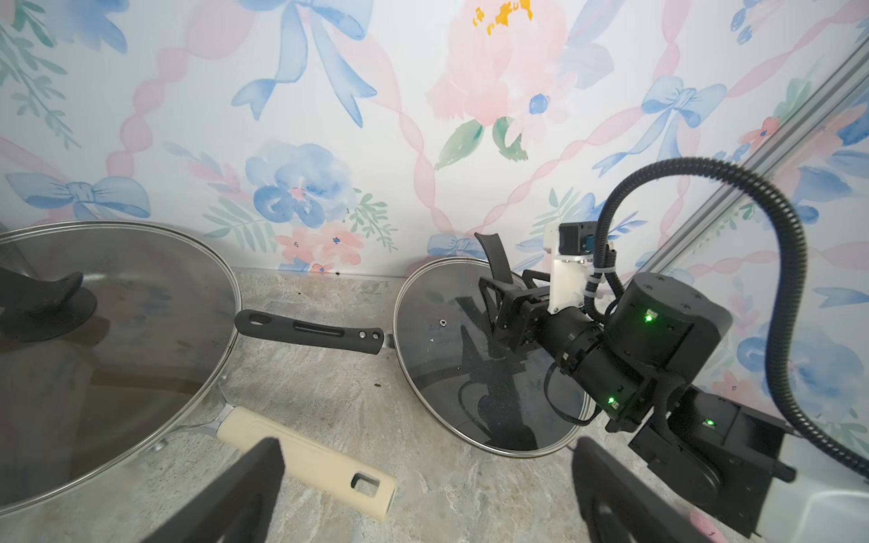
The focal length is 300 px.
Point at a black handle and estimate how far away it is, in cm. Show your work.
Pixel: (260, 325)
Edge pixels: (234, 321), (382, 342)
Span in the image = √((382 - 234)² + (342 - 321)²) = 149 px
True span ≈ 16.7 cm
Distance from the camera = focal length · true span / span in the image = 300 · 16.7 / 149 = 33.6 cm
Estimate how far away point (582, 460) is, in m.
0.087
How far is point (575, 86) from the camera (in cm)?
43.7
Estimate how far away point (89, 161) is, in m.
0.385
